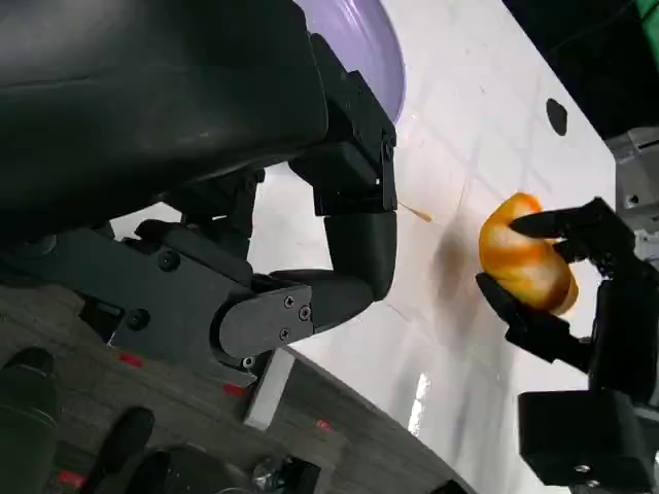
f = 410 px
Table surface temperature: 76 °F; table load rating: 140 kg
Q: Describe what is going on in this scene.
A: Two black robotic grippers are above a white table, and the one on the right is holding a crumpled orange and white object. Part of a purple dish is on the table, which has a few orange-brown smears. Below the table there is a dark floor with red marks, and someone's dark shoes seem to be at the lower left.
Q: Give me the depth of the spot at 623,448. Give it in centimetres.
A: approximately 19.8 centimeters
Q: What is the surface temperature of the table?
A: The table's surface temperature is 76 °F.
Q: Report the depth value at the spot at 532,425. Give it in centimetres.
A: approximately 22.5 centimeters
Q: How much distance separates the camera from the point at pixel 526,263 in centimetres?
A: approximately 29.3 centimeters
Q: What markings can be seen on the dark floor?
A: The floor has several short red marks on it.
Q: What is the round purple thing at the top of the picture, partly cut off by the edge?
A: A light purple plate or shallow dish
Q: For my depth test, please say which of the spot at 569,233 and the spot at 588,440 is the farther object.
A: the spot at 569,233
